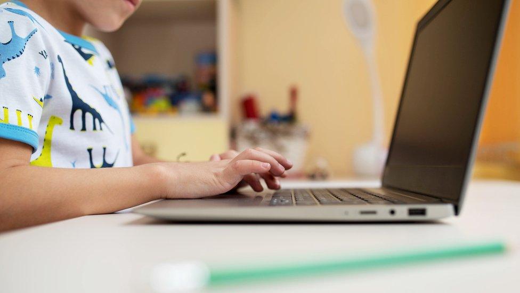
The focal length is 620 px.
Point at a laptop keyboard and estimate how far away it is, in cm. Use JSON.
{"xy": [328, 197], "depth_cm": 48.4}
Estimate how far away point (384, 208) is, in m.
0.42
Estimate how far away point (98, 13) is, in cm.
60.0
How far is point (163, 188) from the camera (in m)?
0.48
